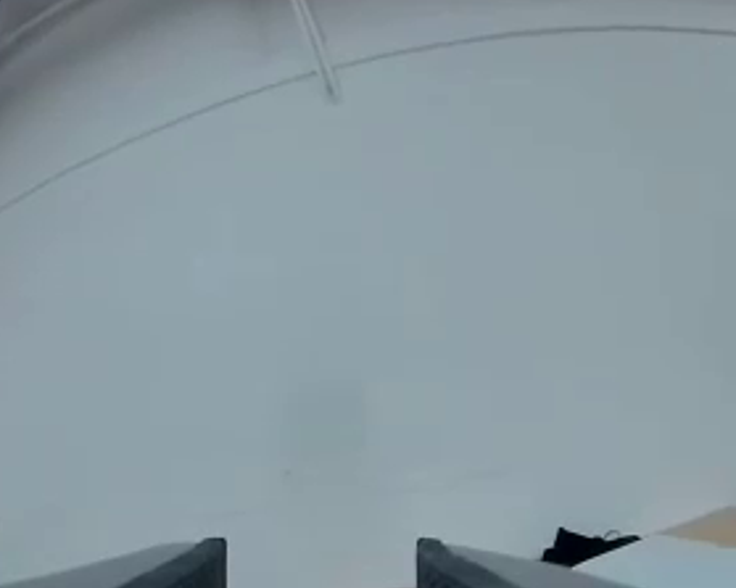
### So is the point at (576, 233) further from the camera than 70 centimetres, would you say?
yes

